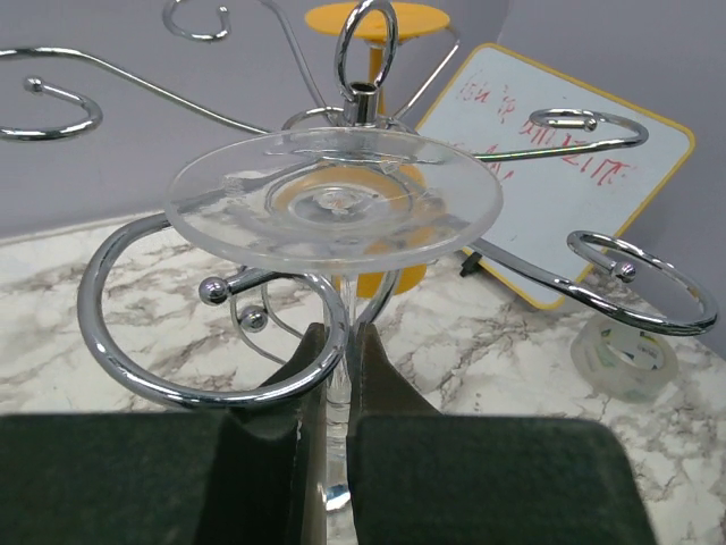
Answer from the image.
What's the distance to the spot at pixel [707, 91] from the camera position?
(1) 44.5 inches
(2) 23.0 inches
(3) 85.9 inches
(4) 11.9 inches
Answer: 2
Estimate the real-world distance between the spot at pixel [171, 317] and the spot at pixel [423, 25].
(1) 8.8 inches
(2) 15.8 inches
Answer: 2
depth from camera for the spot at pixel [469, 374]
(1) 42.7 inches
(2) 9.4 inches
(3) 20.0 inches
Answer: 3
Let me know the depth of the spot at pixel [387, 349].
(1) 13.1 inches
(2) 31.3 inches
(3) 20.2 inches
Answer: 3
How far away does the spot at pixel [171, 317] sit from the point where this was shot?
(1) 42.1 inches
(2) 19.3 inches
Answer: 2
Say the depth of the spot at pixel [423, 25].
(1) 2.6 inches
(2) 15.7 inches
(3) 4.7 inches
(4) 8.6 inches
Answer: 4
